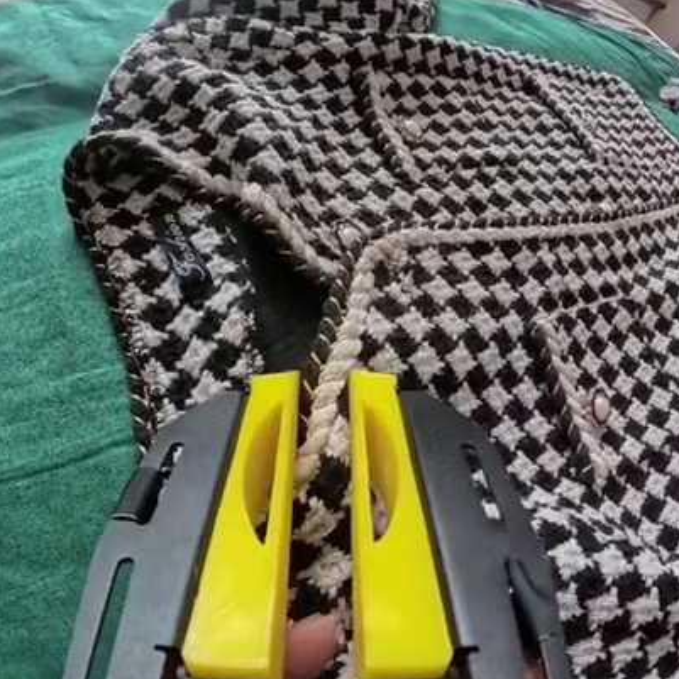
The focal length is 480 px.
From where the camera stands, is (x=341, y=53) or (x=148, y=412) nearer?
(x=148, y=412)

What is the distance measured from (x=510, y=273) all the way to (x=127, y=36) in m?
0.333

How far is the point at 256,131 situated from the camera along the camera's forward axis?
237mm

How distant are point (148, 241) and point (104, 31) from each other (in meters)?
0.236

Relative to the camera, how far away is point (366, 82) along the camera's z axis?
321mm

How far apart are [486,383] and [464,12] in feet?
1.617

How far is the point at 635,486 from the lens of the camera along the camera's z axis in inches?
8.16

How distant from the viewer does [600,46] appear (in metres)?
0.579

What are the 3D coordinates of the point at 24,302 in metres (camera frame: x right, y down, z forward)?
(-0.155, -0.021, 0.204)

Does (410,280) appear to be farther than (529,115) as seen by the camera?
No

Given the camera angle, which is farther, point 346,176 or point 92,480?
point 346,176

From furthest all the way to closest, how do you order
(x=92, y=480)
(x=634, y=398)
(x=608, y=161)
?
1. (x=608, y=161)
2. (x=634, y=398)
3. (x=92, y=480)

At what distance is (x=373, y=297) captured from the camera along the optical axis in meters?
0.218

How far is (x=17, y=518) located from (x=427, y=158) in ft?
1.030

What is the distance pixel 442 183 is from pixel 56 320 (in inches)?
9.68

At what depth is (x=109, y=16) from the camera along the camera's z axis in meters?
0.320

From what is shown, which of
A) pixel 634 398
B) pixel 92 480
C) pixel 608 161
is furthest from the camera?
pixel 608 161

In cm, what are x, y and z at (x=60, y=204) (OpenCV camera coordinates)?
(-15.5, -7.8, 23.4)

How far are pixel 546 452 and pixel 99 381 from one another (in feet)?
0.687

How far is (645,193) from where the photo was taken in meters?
0.379

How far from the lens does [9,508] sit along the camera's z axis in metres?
0.160

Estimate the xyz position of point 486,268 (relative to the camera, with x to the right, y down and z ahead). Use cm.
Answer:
(8.0, -4.0, 25.3)

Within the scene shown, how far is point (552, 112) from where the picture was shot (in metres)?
0.407
